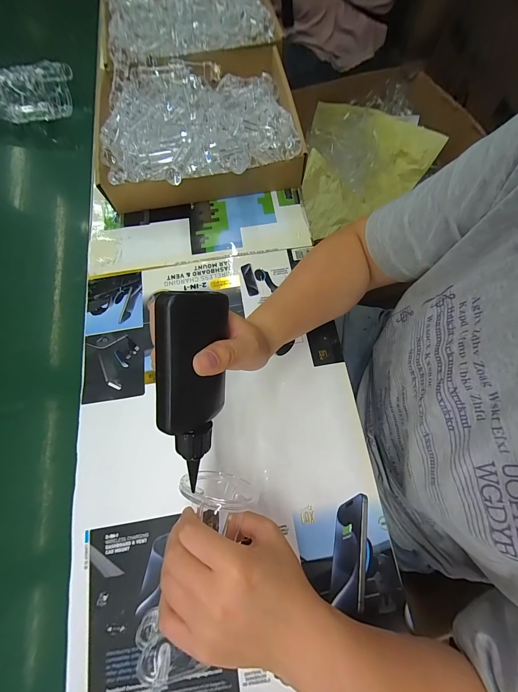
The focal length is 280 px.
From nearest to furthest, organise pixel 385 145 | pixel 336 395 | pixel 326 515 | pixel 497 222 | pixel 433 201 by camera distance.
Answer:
pixel 497 222
pixel 433 201
pixel 326 515
pixel 336 395
pixel 385 145

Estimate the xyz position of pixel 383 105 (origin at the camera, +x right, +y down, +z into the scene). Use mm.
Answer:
(316, -610, 725)

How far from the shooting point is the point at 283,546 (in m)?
0.227

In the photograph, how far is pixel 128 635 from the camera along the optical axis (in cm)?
28.0

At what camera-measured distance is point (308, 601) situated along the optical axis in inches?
8.09

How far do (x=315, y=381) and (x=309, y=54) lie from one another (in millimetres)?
878

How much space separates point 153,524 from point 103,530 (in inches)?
2.09

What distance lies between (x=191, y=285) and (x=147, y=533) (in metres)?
0.307

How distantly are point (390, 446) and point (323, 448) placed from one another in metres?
0.088

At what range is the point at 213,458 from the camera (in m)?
0.324

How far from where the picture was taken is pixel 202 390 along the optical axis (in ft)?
0.636

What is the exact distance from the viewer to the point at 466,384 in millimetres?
240

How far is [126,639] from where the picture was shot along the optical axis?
279 millimetres

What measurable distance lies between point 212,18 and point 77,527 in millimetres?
815

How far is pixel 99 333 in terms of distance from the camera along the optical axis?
386mm

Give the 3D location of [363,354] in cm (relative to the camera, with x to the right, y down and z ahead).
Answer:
(18.4, 1.5, 50.0)

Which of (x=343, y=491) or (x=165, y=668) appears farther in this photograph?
(x=343, y=491)

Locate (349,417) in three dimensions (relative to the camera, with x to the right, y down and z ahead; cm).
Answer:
(11.0, 8.6, 34.5)

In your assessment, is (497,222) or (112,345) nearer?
(497,222)

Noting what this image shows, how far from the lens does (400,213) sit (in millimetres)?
302

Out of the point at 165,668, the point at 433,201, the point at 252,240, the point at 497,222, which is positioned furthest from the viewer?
the point at 252,240

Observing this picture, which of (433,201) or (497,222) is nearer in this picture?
(497,222)

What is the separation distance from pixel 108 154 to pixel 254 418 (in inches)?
17.17
